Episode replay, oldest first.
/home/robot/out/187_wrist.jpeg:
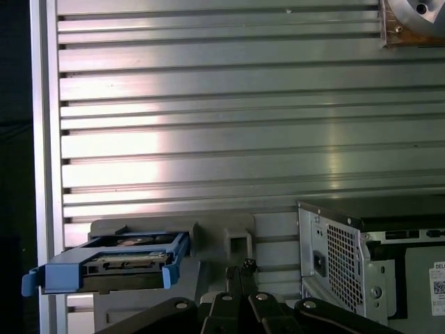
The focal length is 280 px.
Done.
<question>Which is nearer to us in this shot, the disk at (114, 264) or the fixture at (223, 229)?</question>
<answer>disk</answer>
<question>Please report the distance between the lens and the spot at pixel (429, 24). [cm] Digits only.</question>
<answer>35.5</answer>
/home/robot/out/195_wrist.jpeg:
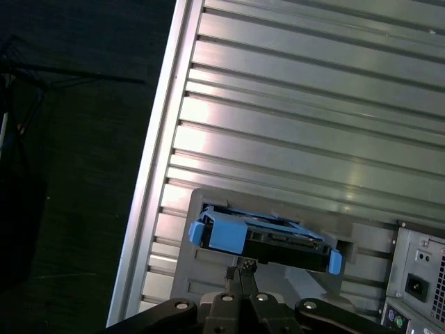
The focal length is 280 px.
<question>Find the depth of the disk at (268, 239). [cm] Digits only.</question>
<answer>21.3</answer>
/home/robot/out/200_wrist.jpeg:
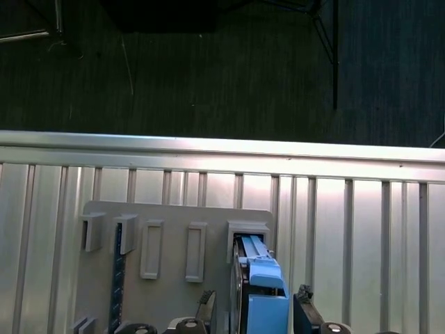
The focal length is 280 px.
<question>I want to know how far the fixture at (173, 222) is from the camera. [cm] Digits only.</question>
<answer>29.1</answer>
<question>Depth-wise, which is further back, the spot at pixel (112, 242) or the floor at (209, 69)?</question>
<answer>floor at (209, 69)</answer>
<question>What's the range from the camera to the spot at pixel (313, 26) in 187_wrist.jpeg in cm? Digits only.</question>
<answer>38.2</answer>
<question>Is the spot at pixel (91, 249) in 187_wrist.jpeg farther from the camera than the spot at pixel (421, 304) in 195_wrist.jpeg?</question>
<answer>no</answer>
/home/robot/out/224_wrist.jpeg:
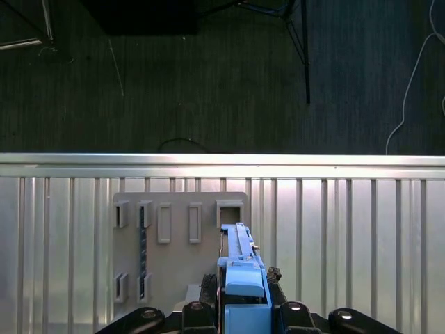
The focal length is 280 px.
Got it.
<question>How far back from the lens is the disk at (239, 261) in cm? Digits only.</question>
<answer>14.5</answer>
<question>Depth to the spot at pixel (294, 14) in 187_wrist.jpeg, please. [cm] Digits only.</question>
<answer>38.2</answer>
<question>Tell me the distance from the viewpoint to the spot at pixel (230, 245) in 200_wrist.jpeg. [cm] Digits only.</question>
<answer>25.7</answer>
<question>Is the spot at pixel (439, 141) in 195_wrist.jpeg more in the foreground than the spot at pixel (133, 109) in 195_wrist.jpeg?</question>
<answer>yes</answer>
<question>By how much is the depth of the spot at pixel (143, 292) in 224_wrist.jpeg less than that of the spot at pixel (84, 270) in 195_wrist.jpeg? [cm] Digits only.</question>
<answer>76.1</answer>
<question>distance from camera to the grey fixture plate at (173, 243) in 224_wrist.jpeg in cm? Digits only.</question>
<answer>41.8</answer>
